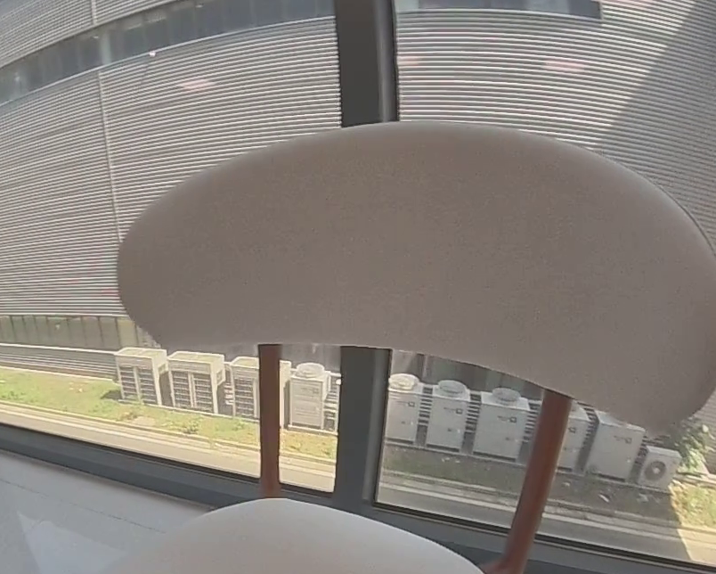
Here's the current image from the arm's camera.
How much is the distance from the spot at (541, 459) to the spot at (314, 483) (millimeters)?

744

How much is the distance from the spot at (450, 305) to the spot at (16, 537) (millimeters)?

1167

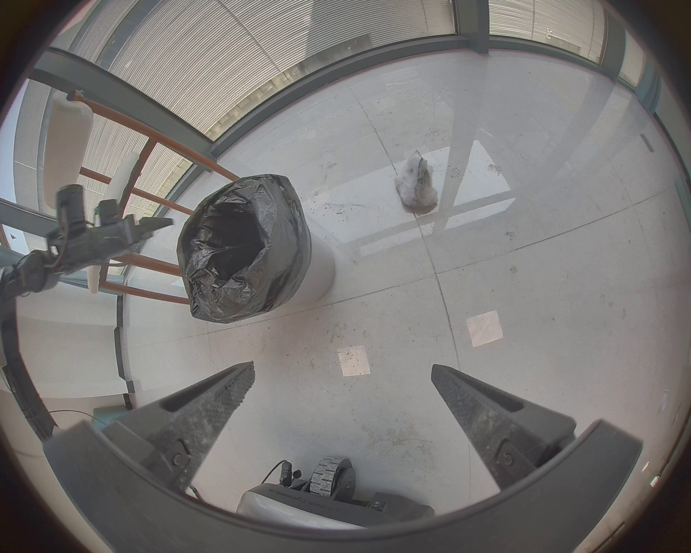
How much is the distance from the spot at (442, 161) to the spot at (478, 300) (millimeters)?

352

How much is the distance from the spot at (380, 390) to the spot at (194, 157) (millimeters)?

882

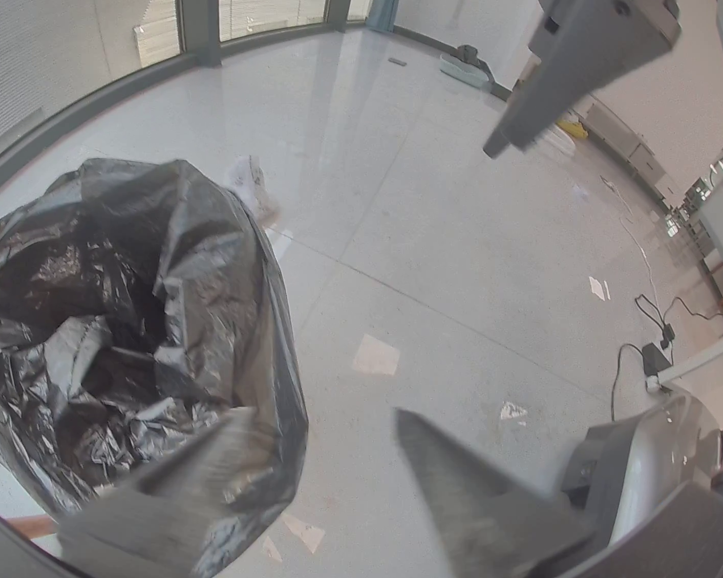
How much is the distance from the spot at (470, 115) to the spot at (404, 97) (millimeters)?

363

How much is the distance from the spot at (170, 148) to the spot at (307, 333) (millimeters)?

599

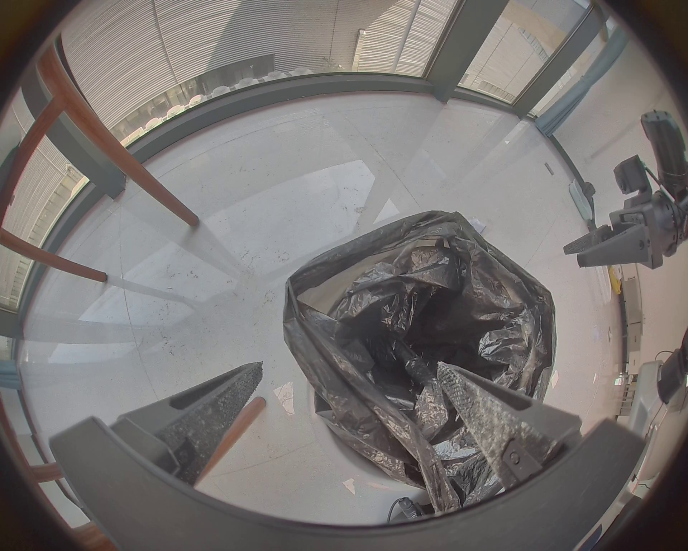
How much is the distance from the spot at (314, 171) to the spot at (325, 439) (millimeters)?

637

How much is the distance from the spot at (441, 190) to the spot at (452, 129) (millimeters)?

471

